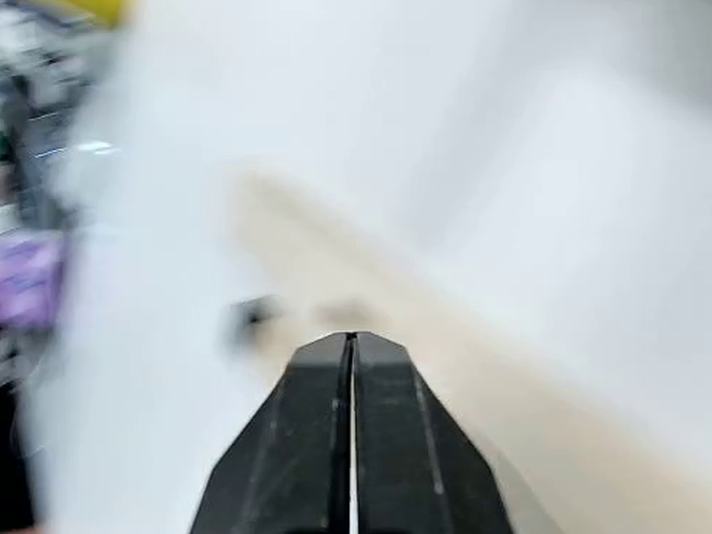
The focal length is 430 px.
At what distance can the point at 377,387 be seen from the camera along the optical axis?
67 mm

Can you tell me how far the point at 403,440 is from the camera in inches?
2.31

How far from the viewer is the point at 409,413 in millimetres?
62

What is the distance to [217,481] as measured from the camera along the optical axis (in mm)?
57

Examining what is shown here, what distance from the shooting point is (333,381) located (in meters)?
0.070

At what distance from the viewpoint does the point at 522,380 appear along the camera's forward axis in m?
0.113

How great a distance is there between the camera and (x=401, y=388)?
0.220 feet
